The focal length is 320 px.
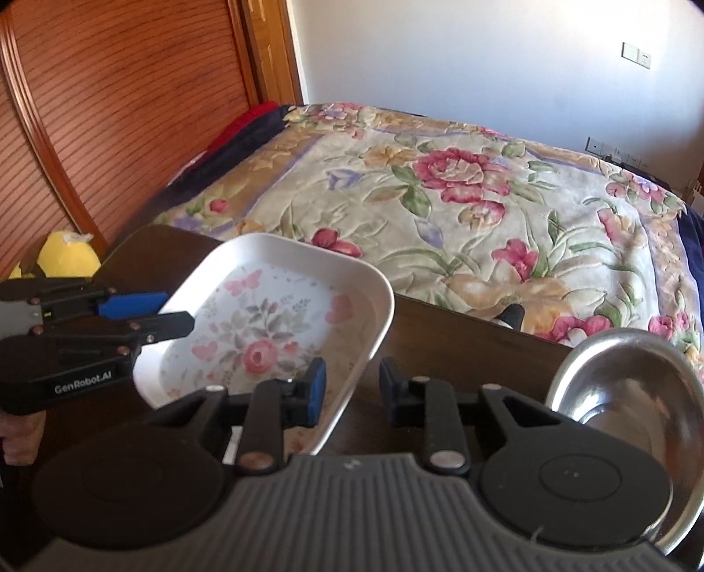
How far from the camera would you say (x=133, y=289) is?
26.1 cm

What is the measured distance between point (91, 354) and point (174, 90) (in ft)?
2.953

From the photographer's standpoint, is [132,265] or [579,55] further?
[579,55]

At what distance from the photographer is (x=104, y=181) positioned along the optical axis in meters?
0.612

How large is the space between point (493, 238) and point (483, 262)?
7.9 centimetres

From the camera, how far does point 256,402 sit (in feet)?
0.264

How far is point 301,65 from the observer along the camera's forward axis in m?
1.741

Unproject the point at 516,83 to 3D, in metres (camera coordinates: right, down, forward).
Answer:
(0.858, -1.081, 1.313)

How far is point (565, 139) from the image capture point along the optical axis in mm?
1388

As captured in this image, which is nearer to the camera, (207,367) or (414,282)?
(207,367)

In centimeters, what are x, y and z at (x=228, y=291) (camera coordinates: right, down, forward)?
(-9.5, 0.2, 23.6)

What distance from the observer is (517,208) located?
69.6 cm

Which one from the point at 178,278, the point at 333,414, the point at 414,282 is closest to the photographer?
the point at 333,414

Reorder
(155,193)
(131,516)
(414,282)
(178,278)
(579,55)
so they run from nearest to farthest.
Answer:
1. (131,516)
2. (178,278)
3. (414,282)
4. (155,193)
5. (579,55)

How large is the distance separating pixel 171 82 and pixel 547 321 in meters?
1.069

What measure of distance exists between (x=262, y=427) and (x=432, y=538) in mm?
45

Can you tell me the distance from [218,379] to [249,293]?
69mm

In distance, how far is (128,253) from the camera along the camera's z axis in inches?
11.65

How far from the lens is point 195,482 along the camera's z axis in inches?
1.79

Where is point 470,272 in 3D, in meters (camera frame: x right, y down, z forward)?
(0.219, -0.031, 0.588)

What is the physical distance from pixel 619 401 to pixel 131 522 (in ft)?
0.700

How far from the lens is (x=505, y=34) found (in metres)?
1.134

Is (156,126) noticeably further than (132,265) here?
Yes
